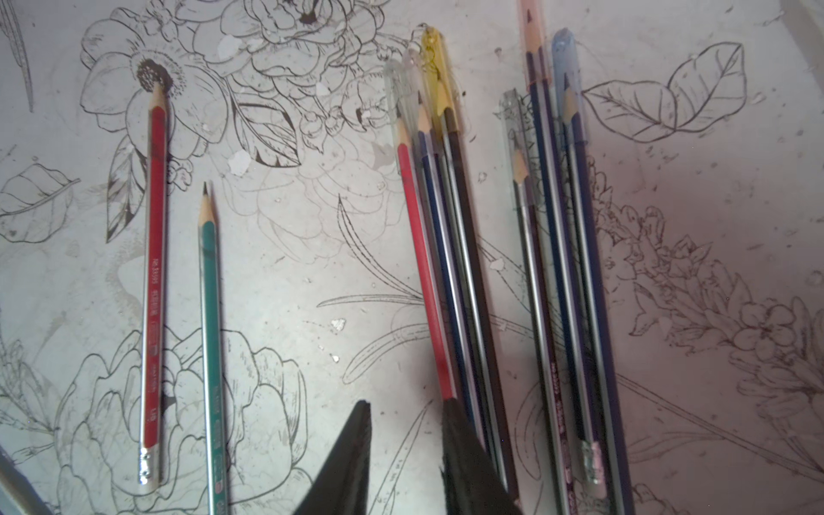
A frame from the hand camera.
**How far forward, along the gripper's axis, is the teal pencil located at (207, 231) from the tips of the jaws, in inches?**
approximately 2.4 inches

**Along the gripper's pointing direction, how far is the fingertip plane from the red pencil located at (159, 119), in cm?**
approximately 9.1 centimeters

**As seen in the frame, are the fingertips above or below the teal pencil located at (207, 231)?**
below

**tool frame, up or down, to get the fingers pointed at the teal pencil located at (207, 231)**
up

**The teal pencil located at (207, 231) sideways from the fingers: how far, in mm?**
left 93 millimeters

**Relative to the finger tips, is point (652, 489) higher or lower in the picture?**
lower

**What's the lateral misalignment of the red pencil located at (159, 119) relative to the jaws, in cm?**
left 12.2 centimeters

